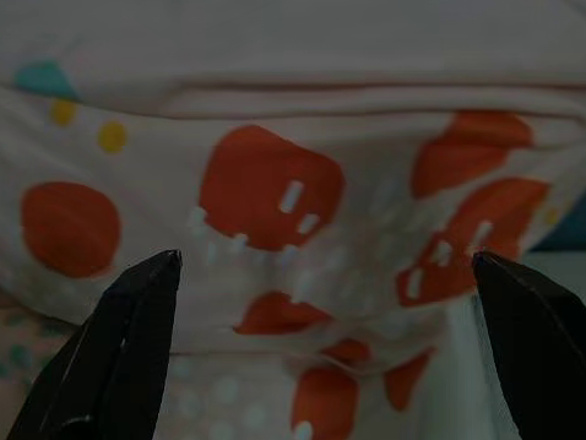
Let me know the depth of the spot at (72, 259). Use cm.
Looks like 25.5 cm.
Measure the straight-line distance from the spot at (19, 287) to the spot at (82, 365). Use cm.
They're about 23.5 cm apart.
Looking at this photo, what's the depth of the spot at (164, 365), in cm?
9.7 cm, roughly.
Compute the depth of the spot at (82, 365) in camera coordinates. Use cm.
The depth is 7.2 cm.
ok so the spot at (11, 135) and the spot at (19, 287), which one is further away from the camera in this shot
The spot at (19, 287) sits farther back.
